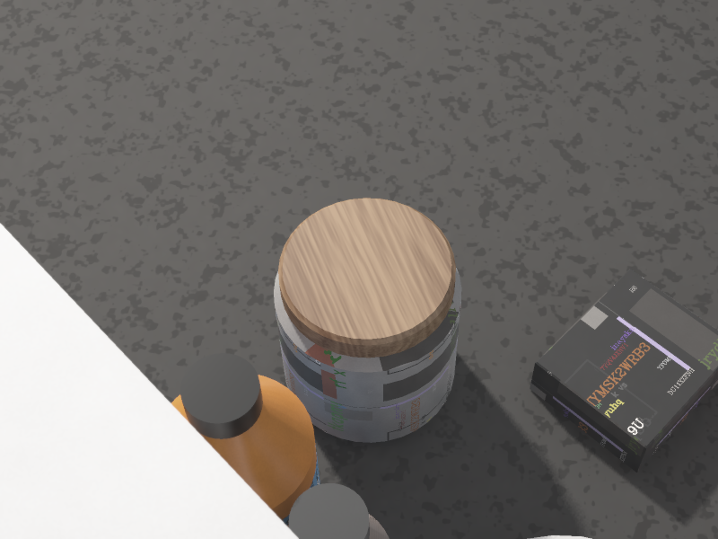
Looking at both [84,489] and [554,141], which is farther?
[554,141]

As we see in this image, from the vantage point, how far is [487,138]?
0.72m

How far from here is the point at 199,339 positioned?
25.39 inches

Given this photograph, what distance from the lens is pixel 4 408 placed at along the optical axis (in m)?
0.26

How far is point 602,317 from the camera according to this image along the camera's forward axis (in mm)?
613

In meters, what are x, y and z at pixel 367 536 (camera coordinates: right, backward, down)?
(0.003, -0.445, 0.100)

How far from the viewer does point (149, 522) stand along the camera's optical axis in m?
0.24

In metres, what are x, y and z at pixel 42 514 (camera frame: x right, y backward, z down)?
(-0.065, -0.246, 0.050)

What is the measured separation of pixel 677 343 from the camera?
0.60 metres

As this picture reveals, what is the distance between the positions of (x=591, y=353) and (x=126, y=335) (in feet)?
0.81

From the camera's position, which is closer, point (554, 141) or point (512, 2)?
point (554, 141)

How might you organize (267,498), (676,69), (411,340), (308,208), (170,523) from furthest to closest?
(676,69), (308,208), (411,340), (267,498), (170,523)

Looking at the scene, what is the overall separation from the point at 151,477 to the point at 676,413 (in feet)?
1.27

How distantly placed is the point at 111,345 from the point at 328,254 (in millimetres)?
290

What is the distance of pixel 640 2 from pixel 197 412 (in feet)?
1.56

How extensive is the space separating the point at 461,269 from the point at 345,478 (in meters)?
0.14

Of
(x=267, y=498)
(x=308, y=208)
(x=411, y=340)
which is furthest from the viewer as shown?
(x=308, y=208)

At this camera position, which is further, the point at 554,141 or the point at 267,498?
the point at 554,141

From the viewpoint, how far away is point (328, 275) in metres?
0.55

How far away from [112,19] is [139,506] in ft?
1.93

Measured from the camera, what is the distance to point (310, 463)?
48.3 centimetres

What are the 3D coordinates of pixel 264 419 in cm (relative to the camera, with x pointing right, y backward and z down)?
(-3.7, -46.4, 5.8)

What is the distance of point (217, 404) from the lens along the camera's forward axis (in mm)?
445
